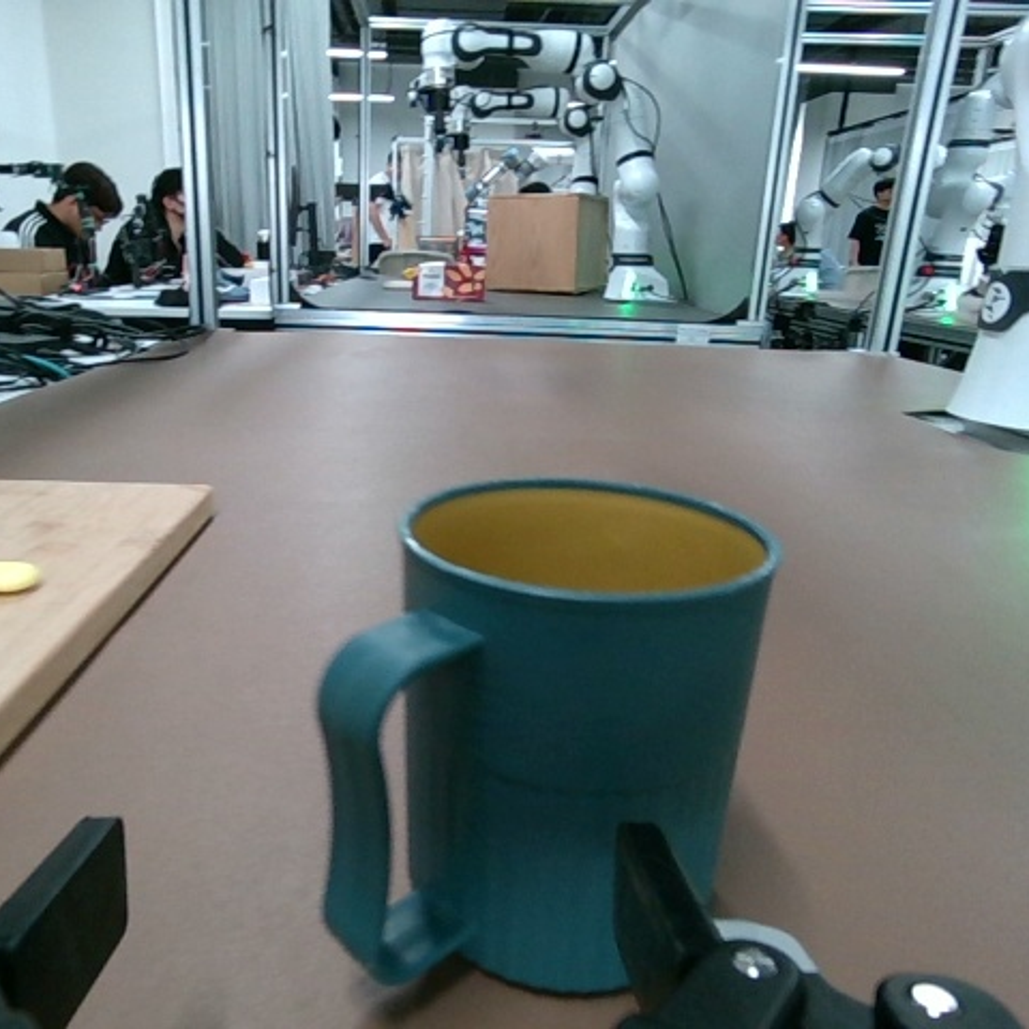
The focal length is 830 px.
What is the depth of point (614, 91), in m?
2.381
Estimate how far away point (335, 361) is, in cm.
115.1
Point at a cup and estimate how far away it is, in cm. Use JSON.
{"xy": [571, 652], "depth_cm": 14.5}
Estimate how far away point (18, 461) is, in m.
0.588
